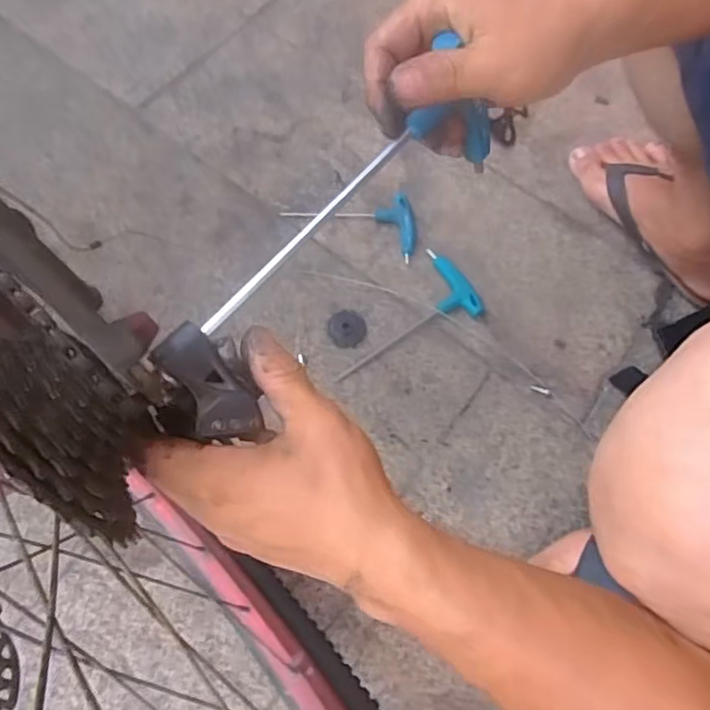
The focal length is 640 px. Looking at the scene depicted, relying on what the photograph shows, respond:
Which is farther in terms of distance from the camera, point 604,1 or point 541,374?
point 541,374

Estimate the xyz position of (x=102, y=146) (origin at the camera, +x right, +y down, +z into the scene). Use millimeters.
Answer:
(-284, -234, 707)

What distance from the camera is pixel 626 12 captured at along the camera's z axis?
301mm

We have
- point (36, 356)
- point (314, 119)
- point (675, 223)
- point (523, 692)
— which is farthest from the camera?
point (314, 119)

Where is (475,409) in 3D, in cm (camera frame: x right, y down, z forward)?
(11.5, 5.1, 62.1)

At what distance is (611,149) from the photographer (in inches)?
27.59

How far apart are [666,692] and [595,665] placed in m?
0.029

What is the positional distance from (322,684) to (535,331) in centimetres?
38.5

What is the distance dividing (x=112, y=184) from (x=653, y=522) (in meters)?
0.637

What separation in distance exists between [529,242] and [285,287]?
26.7 centimetres

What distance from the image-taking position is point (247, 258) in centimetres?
66.2

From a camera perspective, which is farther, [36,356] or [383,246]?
[383,246]

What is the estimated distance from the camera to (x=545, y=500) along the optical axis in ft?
1.930

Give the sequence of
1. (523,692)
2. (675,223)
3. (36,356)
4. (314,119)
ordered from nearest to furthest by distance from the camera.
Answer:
(36,356) → (523,692) → (675,223) → (314,119)

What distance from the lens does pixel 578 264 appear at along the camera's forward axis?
682 mm

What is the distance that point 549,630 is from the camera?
11.18 inches

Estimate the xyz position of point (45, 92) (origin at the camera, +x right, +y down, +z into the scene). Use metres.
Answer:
(-0.358, -0.304, 0.726)

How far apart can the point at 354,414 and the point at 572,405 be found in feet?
0.693

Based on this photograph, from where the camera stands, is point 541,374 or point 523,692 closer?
point 523,692

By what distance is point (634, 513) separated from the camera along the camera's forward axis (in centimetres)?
24.0

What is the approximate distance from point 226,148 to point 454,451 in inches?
16.42

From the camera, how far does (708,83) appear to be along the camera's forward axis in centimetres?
41.5

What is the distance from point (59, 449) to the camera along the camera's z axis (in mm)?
226
